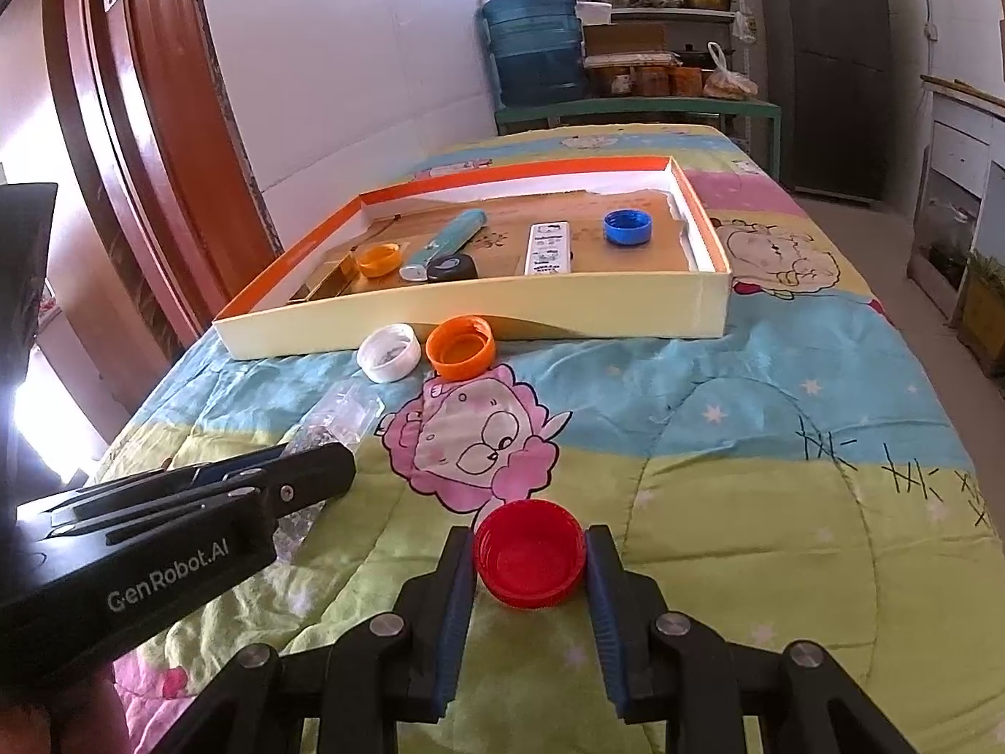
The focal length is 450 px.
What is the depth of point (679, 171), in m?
0.286
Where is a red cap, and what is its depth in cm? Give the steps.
Position in the image: (530, 563)
Edge pixels: (529, 498), (529, 609)
Size in pixels = 609 − 498 = 111 px
Physical size ≈ 3.0 cm
Depth = focal length × physical size ÷ size in pixels = 450 × 3.0 ÷ 111 = 12.2 cm
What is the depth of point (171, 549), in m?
0.061
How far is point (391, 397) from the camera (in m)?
0.197
